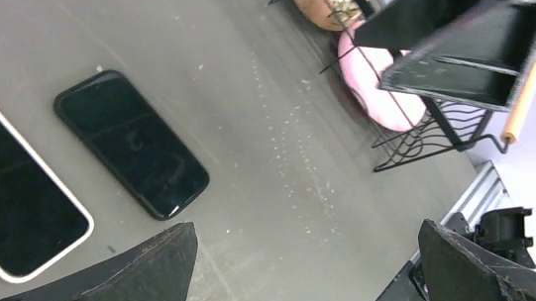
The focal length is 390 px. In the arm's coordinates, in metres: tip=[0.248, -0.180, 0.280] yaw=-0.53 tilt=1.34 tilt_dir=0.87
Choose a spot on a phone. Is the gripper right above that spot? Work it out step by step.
Phone: pixel (131, 142)
Going straight down, the gripper lands at: (136, 297)
Error right in the picture ~ -0.033 m
Error up in the picture ~ 0.143 m
Picture right, in the arm's axes = (cos(yaw), sin(yaw)) = (cos(-0.53), sin(-0.53)) = (0.863, -0.506)
Picture up, in the arm's axes = (-sin(yaw), cos(yaw)) = (0.506, 0.863)
Move = error right * picture right + error up * picture up = -0.033 * (0.863, -0.506) + 0.143 * (0.506, 0.863) = (0.044, 0.140) m
Goal = tip + move = (0.248, -0.180) + (0.044, 0.140) = (0.292, -0.040) m
Length of the move = sqrt(0.044**2 + 0.140**2) = 0.147 m
Lined up (within 0.02 m)? 0.147 >= 0.02, so no
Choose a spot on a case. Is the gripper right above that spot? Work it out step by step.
Case: pixel (21, 201)
Going straight down, the gripper lands at: (136, 297)
Error right in the picture ~ -0.104 m
Error up in the picture ~ 0.064 m
Picture right, in the arm's axes = (cos(yaw), sin(yaw)) = (cos(-0.53), sin(-0.53)) = (0.863, -0.506)
Picture up, in the arm's axes = (-sin(yaw), cos(yaw)) = (0.506, 0.863)
Move = error right * picture right + error up * picture up = -0.104 * (0.863, -0.506) + 0.064 * (0.506, 0.863) = (-0.057, 0.108) m
Goal = tip + move = (0.248, -0.180) + (-0.057, 0.108) = (0.191, -0.072) m
Length of the move = sqrt((-0.057)**2 + 0.108**2) = 0.122 m
Lined up (within 0.02 m)? 0.122 >= 0.02, so no
